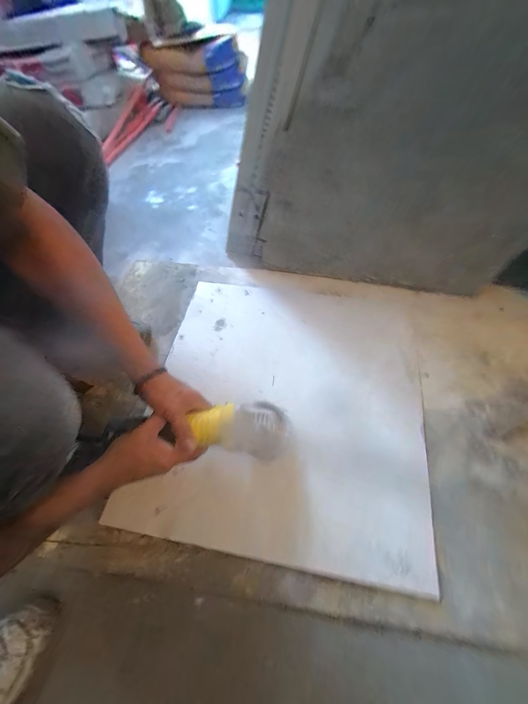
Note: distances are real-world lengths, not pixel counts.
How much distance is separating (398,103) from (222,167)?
3.700 ft

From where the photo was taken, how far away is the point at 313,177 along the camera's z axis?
517 millimetres

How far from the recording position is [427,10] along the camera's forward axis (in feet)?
0.898

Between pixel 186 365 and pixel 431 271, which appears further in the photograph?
pixel 431 271

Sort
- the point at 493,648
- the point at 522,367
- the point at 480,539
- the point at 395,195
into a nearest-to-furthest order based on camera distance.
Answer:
the point at 493,648 < the point at 480,539 < the point at 395,195 < the point at 522,367

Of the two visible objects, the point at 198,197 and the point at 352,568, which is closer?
the point at 352,568

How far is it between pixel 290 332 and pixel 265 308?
9.8 centimetres

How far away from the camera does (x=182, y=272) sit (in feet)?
2.402

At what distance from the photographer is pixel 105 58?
1068 millimetres

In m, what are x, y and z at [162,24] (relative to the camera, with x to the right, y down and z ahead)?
(-0.540, -1.752, 1.251)

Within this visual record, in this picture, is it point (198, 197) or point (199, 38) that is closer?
point (198, 197)

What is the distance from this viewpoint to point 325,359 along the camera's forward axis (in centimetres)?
56.5

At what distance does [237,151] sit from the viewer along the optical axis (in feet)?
4.107

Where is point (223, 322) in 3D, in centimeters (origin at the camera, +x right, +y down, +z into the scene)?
(-10.8, -7.9, 62.2)

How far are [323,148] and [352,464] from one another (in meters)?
0.636

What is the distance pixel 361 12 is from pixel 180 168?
42.23 inches

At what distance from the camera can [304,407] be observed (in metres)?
0.518

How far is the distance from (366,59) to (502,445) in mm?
735

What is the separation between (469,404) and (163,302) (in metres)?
0.799

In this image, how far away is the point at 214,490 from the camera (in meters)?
0.444

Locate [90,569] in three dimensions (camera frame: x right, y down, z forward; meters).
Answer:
(-0.288, 0.362, 0.389)

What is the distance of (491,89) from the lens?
257 millimetres

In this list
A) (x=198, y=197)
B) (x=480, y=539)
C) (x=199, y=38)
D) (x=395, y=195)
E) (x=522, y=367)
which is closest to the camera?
(x=480, y=539)
